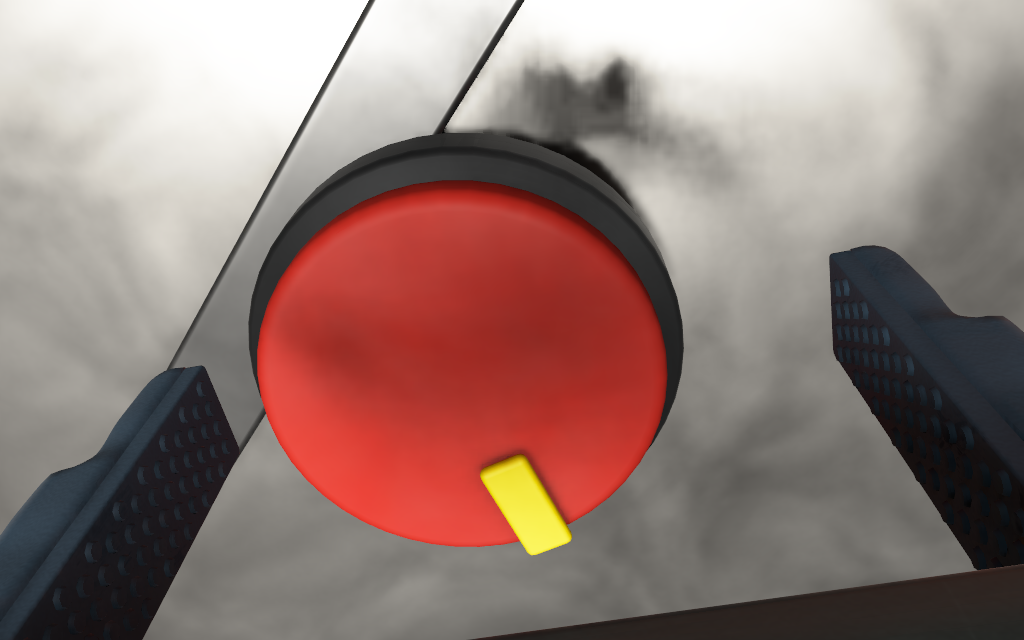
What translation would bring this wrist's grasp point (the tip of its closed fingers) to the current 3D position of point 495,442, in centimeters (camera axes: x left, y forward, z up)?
(0.5, 5.8, -2.4)

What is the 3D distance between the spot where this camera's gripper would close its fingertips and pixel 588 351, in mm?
49

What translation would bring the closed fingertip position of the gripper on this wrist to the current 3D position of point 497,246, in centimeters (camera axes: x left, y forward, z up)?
(0.4, 3.4, 2.3)

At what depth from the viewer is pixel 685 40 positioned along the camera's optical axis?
7.85 inches

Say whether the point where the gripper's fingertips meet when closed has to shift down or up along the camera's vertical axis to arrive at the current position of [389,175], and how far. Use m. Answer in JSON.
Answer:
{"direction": "up", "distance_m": 0.040}

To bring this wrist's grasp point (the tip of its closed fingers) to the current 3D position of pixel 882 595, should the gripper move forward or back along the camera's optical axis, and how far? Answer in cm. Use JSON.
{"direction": "back", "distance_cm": 9.2}

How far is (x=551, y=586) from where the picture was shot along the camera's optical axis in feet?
0.905

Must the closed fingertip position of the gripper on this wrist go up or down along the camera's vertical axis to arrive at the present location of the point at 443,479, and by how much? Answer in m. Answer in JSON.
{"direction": "down", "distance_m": 0.034}

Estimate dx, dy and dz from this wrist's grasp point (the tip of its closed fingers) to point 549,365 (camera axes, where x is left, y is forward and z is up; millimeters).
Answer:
(-8, 48, -4)

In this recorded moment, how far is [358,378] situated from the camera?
7.98 inches

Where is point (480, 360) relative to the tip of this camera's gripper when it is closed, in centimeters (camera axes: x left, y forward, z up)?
(0.8, 4.7, -0.3)

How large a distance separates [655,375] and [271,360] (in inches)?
3.59

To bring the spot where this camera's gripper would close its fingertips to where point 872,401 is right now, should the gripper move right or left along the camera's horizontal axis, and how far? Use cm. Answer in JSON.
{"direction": "right", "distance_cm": 5.5}

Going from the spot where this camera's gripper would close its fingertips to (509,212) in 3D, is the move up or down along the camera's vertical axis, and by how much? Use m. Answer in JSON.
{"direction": "up", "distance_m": 0.030}

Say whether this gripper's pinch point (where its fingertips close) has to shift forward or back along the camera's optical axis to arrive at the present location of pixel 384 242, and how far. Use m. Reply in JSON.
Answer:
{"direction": "forward", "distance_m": 0.035}

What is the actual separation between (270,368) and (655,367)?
0.092 meters

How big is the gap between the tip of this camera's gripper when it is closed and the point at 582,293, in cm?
4.4

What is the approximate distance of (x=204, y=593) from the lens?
28.0cm

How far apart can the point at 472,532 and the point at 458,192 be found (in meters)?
0.092

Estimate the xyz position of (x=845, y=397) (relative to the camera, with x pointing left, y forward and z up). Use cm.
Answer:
(-9.5, 24.2, -2.2)
